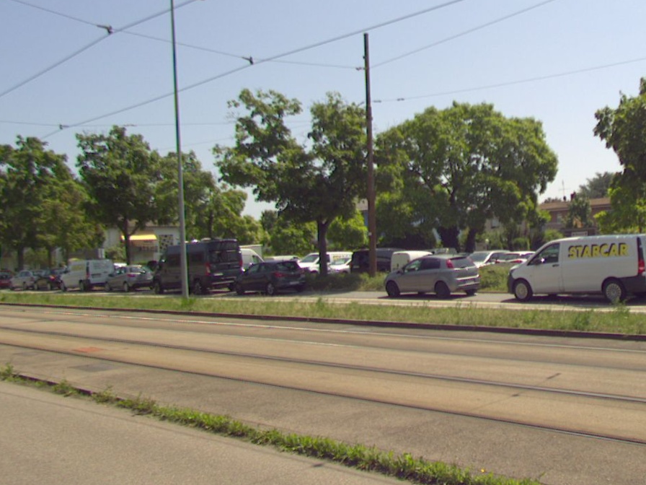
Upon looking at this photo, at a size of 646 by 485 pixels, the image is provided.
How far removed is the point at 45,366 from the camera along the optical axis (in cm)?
1137

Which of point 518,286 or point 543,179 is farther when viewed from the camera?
point 543,179

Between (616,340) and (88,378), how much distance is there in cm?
737

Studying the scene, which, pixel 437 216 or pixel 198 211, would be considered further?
pixel 437 216

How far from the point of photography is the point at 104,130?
4828 cm

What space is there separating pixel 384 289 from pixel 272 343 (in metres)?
14.6

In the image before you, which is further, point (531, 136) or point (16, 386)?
point (531, 136)

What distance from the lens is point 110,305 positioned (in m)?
25.3

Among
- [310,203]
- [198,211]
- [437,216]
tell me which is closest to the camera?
[310,203]

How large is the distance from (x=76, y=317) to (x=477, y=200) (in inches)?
1441

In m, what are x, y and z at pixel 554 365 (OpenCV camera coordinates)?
(2.78, 1.44, 8.30)

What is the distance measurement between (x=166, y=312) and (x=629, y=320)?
14333mm

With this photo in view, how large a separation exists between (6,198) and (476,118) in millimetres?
37886

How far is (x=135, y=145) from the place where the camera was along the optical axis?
48.8 metres

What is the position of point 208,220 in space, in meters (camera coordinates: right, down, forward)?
(-6.26, -1.19, 42.50)

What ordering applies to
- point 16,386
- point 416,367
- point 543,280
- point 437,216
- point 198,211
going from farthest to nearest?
1. point 437,216
2. point 198,211
3. point 543,280
4. point 16,386
5. point 416,367

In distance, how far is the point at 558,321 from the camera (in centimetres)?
1194

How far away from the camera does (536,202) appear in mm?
58537

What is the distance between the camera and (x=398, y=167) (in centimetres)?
3384

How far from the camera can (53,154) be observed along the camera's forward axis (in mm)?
66824

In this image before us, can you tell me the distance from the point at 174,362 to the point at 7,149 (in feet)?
191

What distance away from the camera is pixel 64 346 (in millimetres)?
14325

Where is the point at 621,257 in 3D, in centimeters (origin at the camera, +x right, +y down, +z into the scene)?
(831, 38, 1901)
